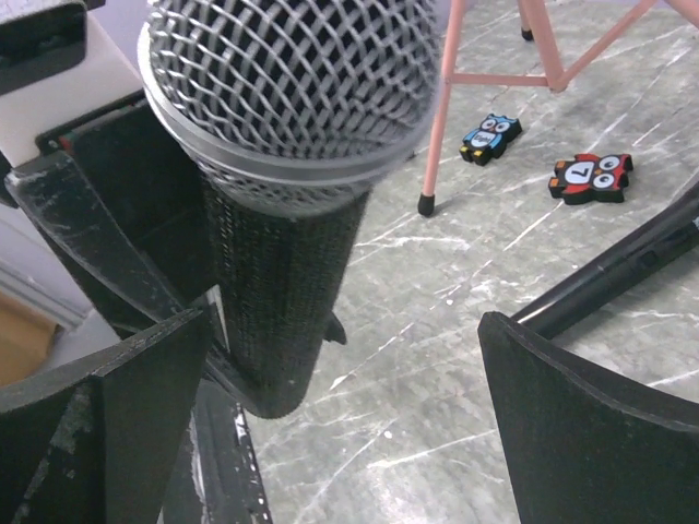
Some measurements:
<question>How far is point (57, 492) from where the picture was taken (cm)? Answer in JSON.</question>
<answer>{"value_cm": 7.8}</answer>
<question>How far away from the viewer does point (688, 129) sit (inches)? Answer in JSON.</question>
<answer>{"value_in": 17.7}</answer>
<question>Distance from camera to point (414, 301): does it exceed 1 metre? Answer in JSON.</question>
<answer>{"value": false}</answer>
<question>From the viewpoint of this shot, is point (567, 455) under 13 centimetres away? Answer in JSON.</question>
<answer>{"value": true}</answer>
